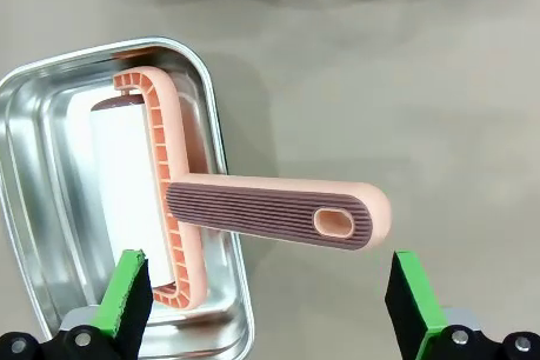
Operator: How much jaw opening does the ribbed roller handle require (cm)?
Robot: 2.4 centimeters
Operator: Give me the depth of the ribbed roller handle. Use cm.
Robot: 16.2 centimeters
